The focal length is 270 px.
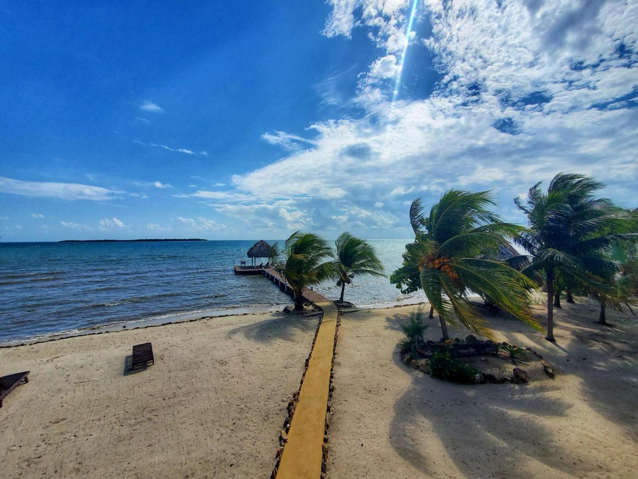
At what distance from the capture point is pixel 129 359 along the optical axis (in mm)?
8688

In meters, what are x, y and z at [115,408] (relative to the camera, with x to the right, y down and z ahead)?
(-4.62, 3.82, 6.20)

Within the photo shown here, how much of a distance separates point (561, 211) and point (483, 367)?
18.6 ft

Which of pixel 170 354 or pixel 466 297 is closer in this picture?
pixel 466 297

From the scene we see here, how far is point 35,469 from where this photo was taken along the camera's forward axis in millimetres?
4574

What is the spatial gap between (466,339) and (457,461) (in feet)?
17.1

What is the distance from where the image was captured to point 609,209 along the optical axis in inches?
332

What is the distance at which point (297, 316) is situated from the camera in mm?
12992

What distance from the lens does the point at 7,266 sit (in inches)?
1585

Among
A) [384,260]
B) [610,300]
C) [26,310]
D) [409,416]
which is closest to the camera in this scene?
[409,416]

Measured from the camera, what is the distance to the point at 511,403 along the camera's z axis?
5879mm

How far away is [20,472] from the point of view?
14.9 ft

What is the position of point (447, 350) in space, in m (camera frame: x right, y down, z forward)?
(3.72, 3.21, 7.93)

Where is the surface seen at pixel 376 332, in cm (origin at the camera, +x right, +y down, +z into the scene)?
(226, 365, 1069)

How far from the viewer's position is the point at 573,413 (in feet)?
18.1

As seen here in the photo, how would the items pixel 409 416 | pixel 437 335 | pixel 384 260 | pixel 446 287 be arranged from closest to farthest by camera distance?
pixel 409 416 → pixel 446 287 → pixel 437 335 → pixel 384 260

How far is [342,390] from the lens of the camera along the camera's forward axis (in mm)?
6512

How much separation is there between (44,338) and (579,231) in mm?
20789

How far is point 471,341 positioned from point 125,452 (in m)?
9.20

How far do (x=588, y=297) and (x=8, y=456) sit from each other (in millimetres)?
23473

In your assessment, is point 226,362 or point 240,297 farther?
point 240,297

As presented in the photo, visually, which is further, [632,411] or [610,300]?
[610,300]

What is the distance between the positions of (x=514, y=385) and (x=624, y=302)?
4.00 metres
